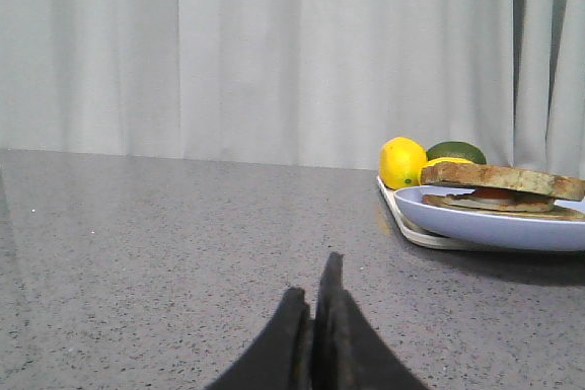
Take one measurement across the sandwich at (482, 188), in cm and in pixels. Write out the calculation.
Actual span ≈ 15.0 cm
Edges: (420, 182), (582, 199)
Apparent span = √((582 - 420)² + (199 - 182)²) = 163 px
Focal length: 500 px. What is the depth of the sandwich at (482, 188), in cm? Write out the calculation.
Distance from the camera = focal length × actual span / apparent span = 500 × 15.0 / 163 = 46.0 cm
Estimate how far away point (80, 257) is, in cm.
41.5
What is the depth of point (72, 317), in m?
0.324
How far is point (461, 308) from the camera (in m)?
0.363
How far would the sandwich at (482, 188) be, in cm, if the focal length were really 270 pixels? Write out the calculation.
Distance from the camera = focal length × actual span / apparent span = 270 × 15.0 / 163 = 24.8 cm
